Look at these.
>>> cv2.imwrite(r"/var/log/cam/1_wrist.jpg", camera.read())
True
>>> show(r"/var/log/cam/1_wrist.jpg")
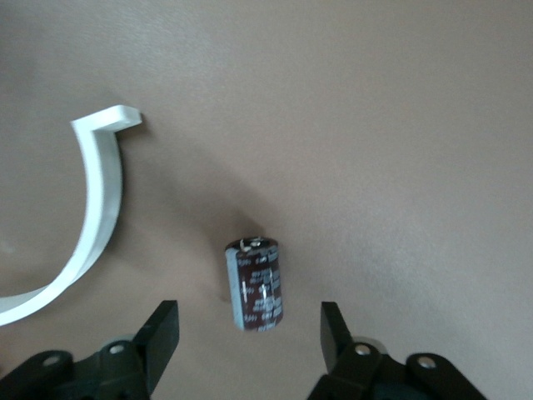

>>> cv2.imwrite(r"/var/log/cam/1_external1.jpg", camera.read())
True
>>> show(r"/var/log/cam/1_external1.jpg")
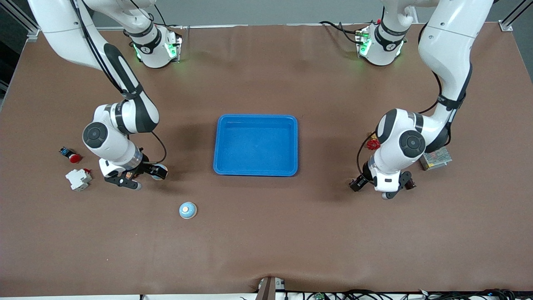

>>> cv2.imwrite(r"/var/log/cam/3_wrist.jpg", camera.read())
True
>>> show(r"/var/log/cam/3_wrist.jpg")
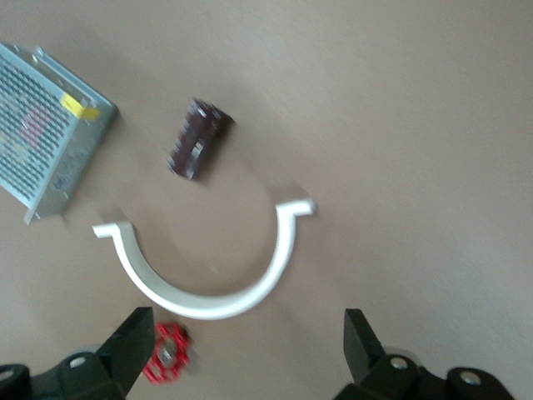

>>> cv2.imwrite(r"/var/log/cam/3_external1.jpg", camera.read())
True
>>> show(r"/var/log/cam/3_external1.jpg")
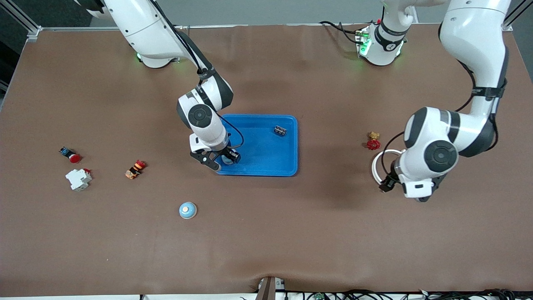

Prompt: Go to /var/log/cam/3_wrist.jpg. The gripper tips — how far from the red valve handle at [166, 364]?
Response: About 16.9 centimetres.

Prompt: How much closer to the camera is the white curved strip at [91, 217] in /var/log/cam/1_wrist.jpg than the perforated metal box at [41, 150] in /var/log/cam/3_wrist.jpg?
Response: 11.4 centimetres.

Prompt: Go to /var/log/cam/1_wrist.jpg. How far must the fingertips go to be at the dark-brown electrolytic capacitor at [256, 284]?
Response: About 2.2 centimetres.

